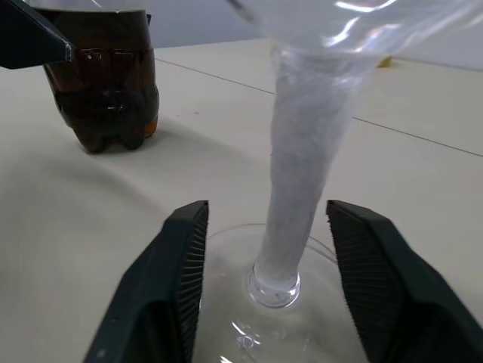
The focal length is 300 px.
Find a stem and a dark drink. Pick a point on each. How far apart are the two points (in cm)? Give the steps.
Stem: at (315, 86), depth ≈ 6.3 cm
Dark drink: at (104, 91), depth ≈ 19.4 cm
Difference across the image ≈ 11.4 cm
Depth difference = 19.4 - 6.3 = 13.1 cm
Distance = √(difference across the image² + depth difference²) = √(11.4² + 13.1²) = 17.4 cm
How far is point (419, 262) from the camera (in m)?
0.063
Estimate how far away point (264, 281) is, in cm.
11.1
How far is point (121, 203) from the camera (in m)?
0.167
